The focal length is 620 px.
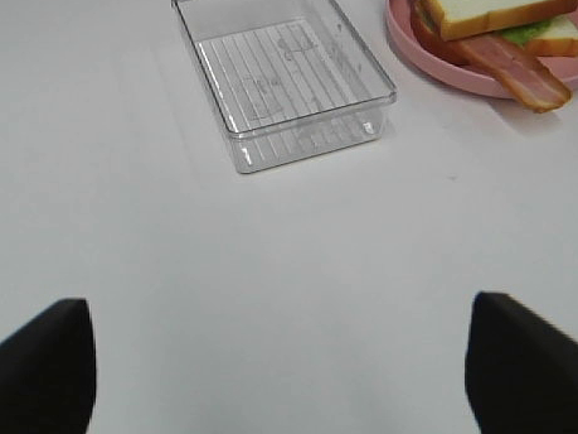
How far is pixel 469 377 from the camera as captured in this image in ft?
0.404

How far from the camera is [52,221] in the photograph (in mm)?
448

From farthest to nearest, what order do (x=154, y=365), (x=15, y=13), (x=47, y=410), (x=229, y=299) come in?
(x=15, y=13)
(x=229, y=299)
(x=154, y=365)
(x=47, y=410)

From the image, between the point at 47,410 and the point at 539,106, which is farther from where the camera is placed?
the point at 539,106

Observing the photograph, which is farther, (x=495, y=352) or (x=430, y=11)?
(x=430, y=11)

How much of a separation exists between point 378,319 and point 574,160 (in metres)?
0.213

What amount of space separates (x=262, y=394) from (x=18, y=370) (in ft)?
0.965

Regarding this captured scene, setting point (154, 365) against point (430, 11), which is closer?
point (154, 365)

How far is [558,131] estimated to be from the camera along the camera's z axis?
1.652 ft

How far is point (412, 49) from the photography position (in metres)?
0.534

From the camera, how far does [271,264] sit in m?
0.427

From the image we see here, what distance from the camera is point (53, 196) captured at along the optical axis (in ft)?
1.516

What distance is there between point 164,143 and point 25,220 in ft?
0.388

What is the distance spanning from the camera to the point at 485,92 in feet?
1.691

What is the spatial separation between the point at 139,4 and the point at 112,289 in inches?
12.99

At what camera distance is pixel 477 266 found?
16.76 inches

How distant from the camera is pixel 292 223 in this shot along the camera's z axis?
44.7cm

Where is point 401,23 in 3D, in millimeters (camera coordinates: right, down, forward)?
(104, -180, 572)

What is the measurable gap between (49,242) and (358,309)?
21.8 cm

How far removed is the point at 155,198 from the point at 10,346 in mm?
370

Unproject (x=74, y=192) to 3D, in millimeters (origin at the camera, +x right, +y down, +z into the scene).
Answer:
(-161, -19, 465)

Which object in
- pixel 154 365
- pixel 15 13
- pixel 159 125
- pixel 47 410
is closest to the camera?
pixel 47 410

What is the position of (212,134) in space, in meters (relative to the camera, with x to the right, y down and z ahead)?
(-0.063, -0.067, 0.502)
